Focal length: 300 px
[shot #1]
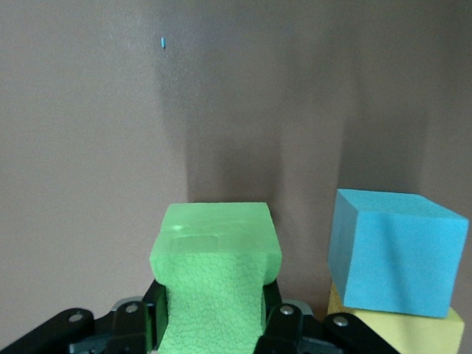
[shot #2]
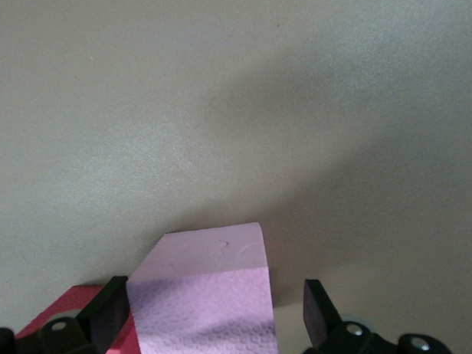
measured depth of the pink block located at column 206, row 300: 4.8 inches
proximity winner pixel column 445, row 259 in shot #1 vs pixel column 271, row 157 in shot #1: pixel column 445, row 259 in shot #1
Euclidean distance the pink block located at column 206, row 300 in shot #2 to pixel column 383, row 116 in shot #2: 5.4 inches
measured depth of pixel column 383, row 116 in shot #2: 6.7 inches
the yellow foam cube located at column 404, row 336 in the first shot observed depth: 6.9 inches
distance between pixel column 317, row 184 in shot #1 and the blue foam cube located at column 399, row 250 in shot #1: 2.8 inches
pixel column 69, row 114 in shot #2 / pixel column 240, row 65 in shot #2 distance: 4.1 inches
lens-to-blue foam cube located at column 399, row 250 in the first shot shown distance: 6.5 inches
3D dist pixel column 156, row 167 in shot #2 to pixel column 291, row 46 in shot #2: 4.1 inches
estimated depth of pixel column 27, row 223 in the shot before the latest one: 8.7 inches
